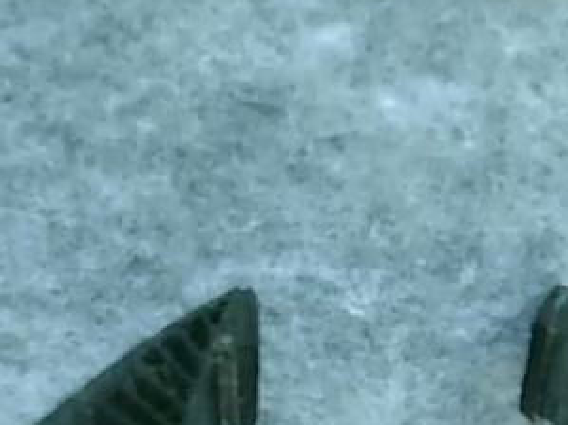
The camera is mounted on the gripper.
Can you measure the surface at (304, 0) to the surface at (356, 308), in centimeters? 5.5
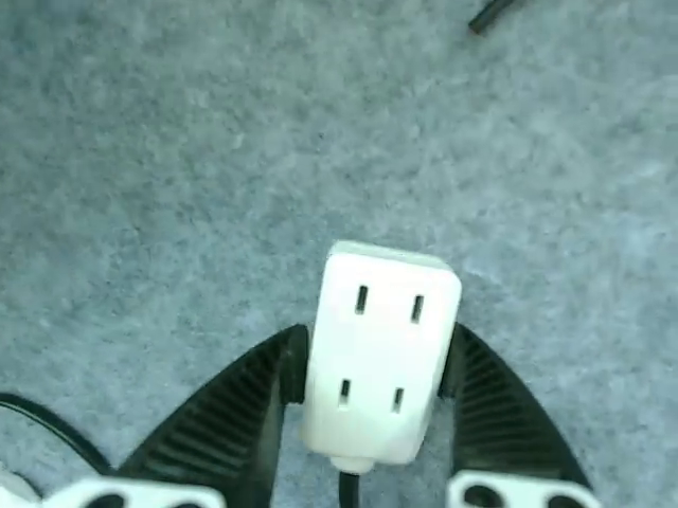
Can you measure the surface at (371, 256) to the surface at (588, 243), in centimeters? 5.8
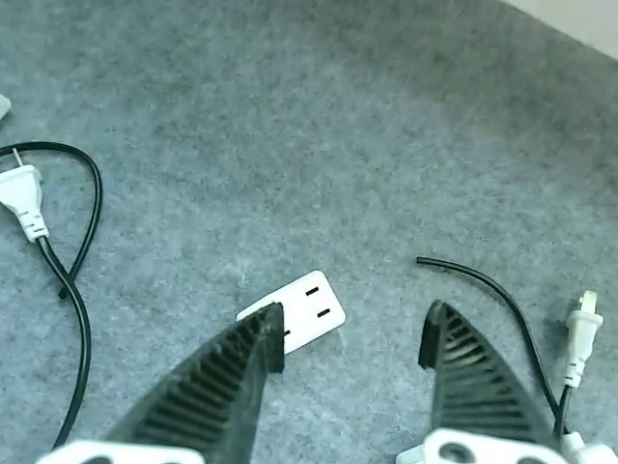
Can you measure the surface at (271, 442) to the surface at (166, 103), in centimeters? 20.3
